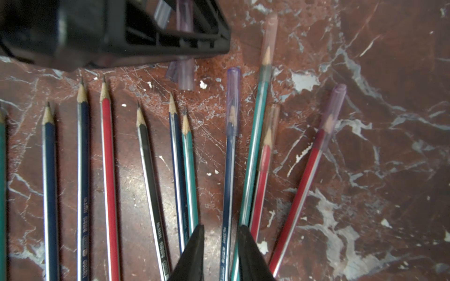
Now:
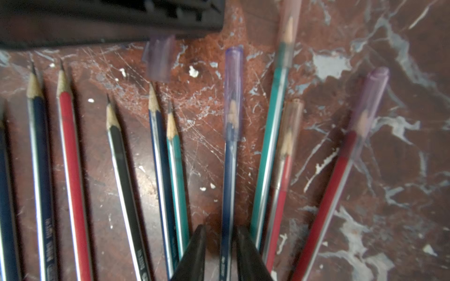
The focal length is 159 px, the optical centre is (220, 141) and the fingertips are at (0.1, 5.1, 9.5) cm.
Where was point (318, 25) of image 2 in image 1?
[295, 53]
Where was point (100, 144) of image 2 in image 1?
[129, 139]
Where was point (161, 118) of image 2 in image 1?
[178, 119]
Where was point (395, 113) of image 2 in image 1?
[354, 117]
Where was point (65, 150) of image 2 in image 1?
[103, 143]
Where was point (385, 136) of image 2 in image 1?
[347, 133]
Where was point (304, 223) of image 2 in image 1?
[288, 202]
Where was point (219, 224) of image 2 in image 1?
[221, 203]
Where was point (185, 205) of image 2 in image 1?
[195, 187]
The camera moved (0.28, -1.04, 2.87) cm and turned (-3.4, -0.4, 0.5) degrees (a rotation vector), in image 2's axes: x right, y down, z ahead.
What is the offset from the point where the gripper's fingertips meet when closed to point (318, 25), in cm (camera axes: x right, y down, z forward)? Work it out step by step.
Match in image 1: (295, 53)
Lens distortion: small
With the camera's turn undone = (295, 53) rotated by (3.4, 0.4, -0.5) degrees = (298, 39)
Disparity in x = 298 - 318 = -20 px
Pixels from centre = 298 - 220 = 78 px
Depth = (focal length · move right - pixels from centre · move ahead) / disparity = (159 · 0.28 - 78 · 2.87) / (-20) = (44.52 - 223.86) / (-20) = -179.34 / (-20) = 9.0 cm
Right of the camera ≈ 5.6 cm
Down from the camera ≈ -6.1 cm
Offset = (right, down, depth) - fingertips = (5.6, -6.1, 9.0) - (0.1, 5.1, 9.5) = (5.5, -11.2, -0.5) cm
Would the fingertips close on that exact spot? no
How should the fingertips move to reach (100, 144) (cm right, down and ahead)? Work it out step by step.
Match in image 1: (129, 139)
Lens distortion: small
With the camera's turn undone = (129, 139) rotated by (3.4, 0.4, -0.5) degrees = (130, 130)
Disparity in x = 130 - 100 = 30 px
Pixels from centre = 130 - 220 = -90 px
Depth = (focal length · move right - pixels from centre · move ahead) / disparity = (159 · 0.28 - (-90) · 2.87) / 30 = (44.52 - (-258.3)) / 30 = 302.82 / 30 = 10.1 cm
Right of the camera = (x - centre x) · depth / focal length = (100 - 220) · 10.1 / 159 = -7.6 cm
Down from the camera = (y - centre y) · depth / focal length = (144 - 141) · 10.1 / 159 = 0.2 cm
Offset = (right, down, depth) - fingertips = (-7.6, 0.2, 10.1) - (0.1, 5.1, 9.5) = (-7.7, -4.9, 0.6) cm
Would the fingertips close on that exact spot? no
